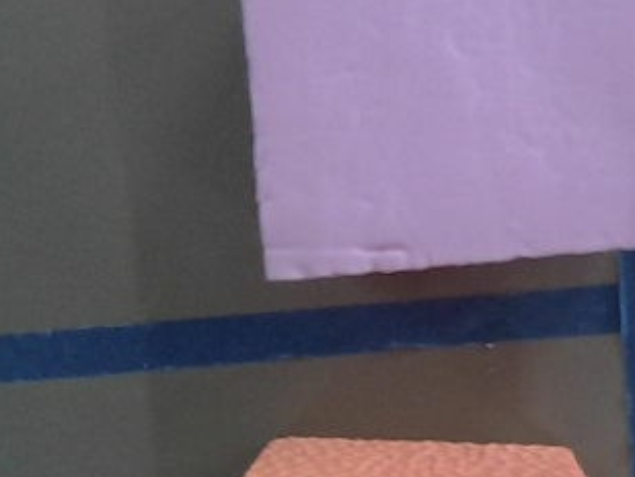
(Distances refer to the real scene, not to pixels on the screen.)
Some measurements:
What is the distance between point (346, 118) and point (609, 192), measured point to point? 3.9 centimetres
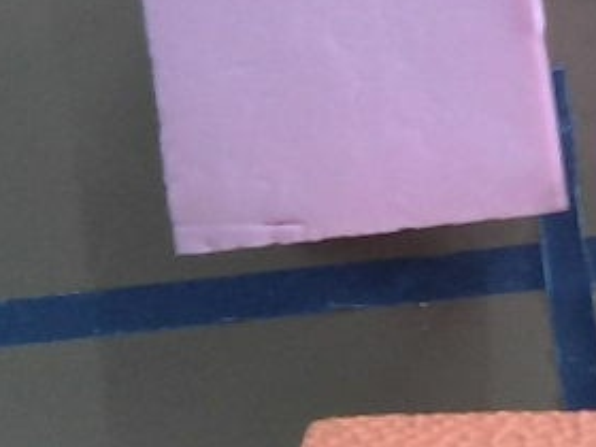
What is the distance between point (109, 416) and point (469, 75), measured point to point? 11.7 centimetres
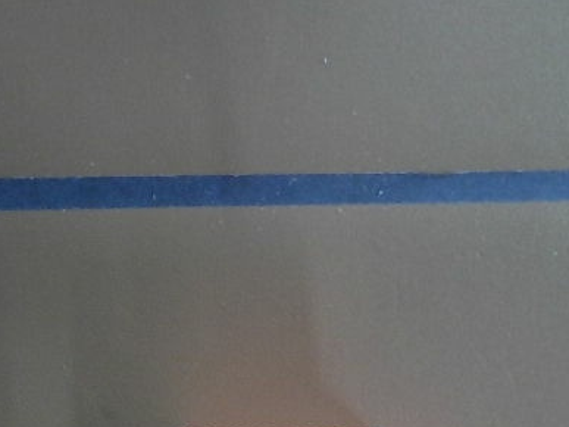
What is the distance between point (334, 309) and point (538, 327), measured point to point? 6.5 centimetres
